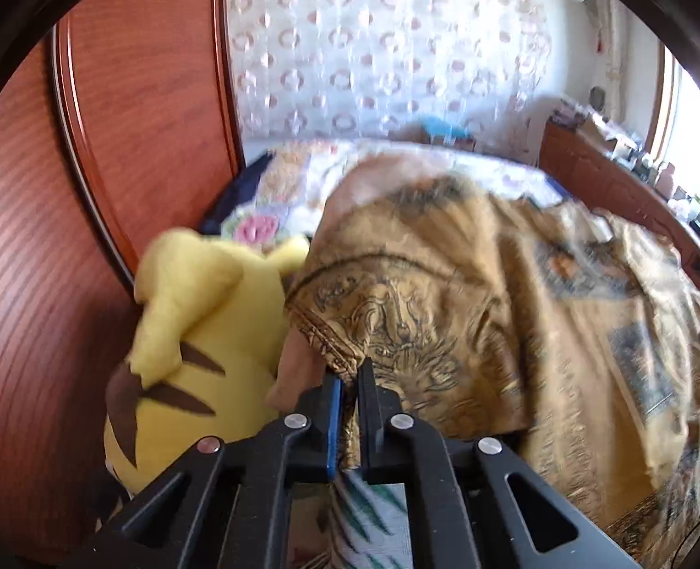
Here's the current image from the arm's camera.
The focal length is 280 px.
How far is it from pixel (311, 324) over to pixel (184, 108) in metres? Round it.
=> 0.80 metres
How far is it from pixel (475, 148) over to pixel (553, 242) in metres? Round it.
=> 1.86 metres
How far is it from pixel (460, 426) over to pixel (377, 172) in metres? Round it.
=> 0.23 metres
